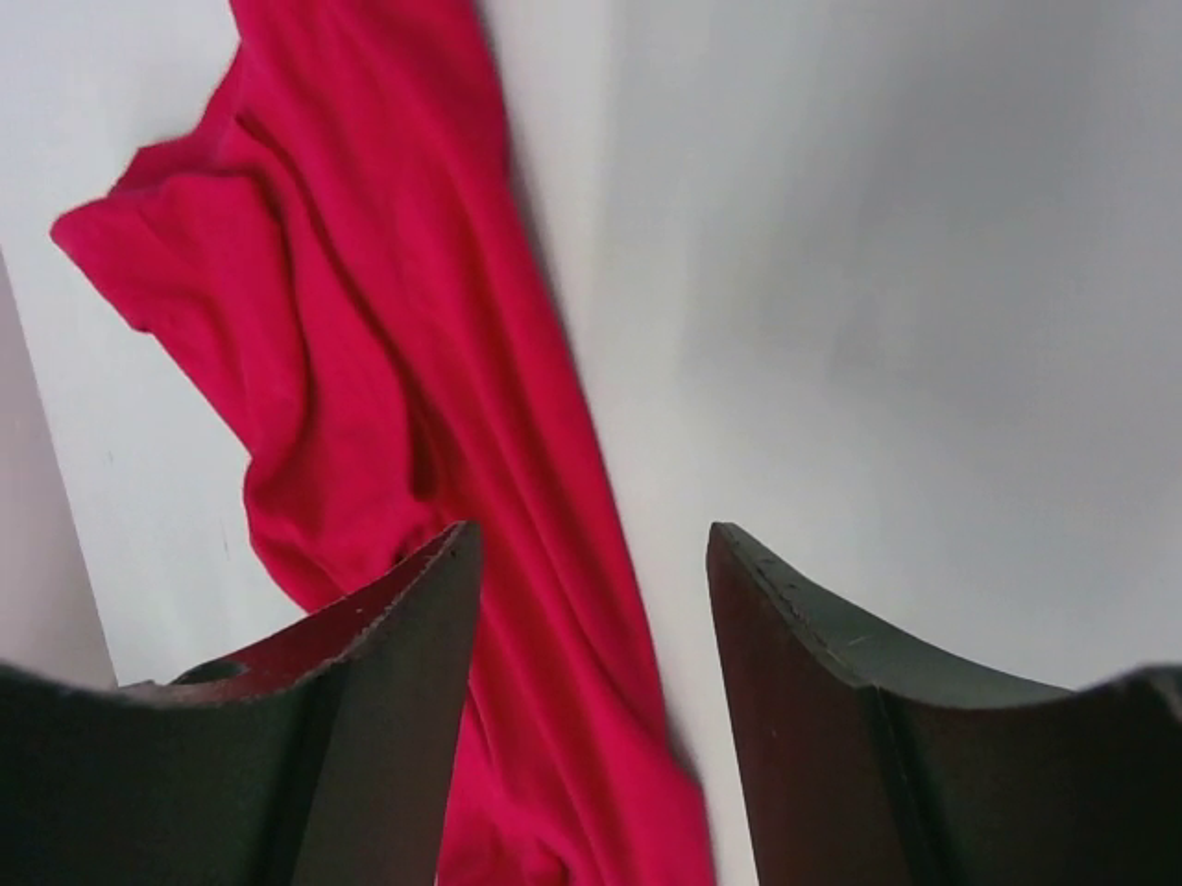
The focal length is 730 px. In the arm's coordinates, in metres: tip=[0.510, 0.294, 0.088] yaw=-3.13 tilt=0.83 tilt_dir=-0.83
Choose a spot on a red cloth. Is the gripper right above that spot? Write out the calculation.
Red cloth: at (322, 253)
Spot straight below the gripper: (734, 450)
Offset right in the picture ≈ -0.153 m
Offset up in the picture ≈ 0.051 m
Picture right, in the arm's axes = (cos(yaw), sin(yaw)) = (cos(-3.13), sin(-3.13)) = (-1.000, -0.012)
Picture up, in the arm's axes = (-sin(yaw), cos(yaw)) = (0.012, -1.000)
Move = offset right × picture right + offset up × picture up = -0.153 × (-1.000, -0.012) + 0.051 × (0.012, -1.000) = (0.154, -0.049) m
Goal = tip + move = (0.510, 0.294) + (0.154, -0.049) = (0.664, 0.245) m
Length of the move = √(0.154² + (-0.049)²) = 0.162 m
Lined up (within 0.02 m)? 0.162 ≥ 0.02, so no
